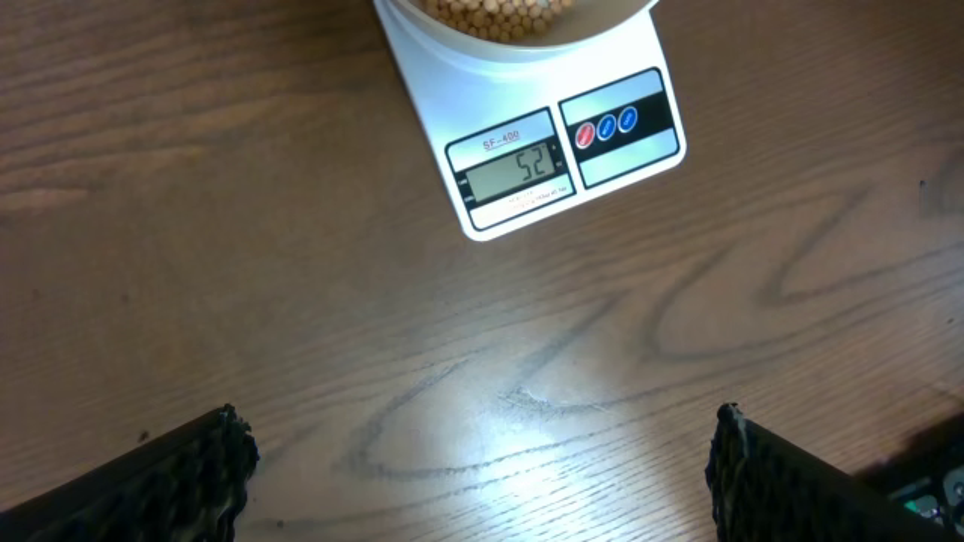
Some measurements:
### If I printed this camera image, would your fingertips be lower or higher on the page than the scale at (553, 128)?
Lower

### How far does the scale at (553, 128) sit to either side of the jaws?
Right by 4.0 cm

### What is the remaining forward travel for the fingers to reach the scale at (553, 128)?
Approx. 22.8 cm

